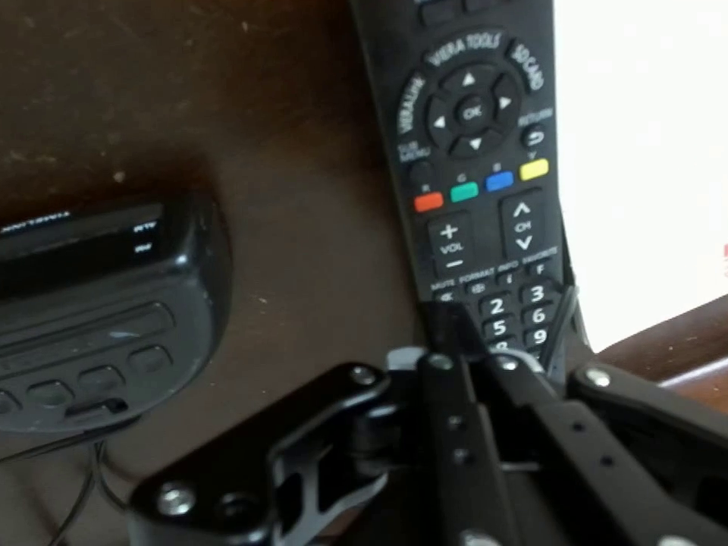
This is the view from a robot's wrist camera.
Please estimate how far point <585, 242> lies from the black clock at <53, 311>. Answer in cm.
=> roughly 17.6cm
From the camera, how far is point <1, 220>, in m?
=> roughly 0.170m
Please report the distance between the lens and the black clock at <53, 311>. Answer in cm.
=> roughly 14.3cm
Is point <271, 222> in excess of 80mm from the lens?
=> yes
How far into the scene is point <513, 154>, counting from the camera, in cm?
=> roughly 16.1cm
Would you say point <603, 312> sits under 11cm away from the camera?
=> no
